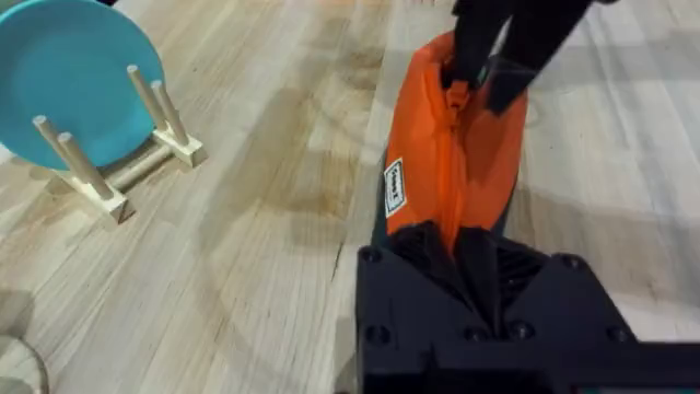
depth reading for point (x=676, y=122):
366 mm.
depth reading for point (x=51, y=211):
287 mm.
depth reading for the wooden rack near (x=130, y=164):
307 mm.
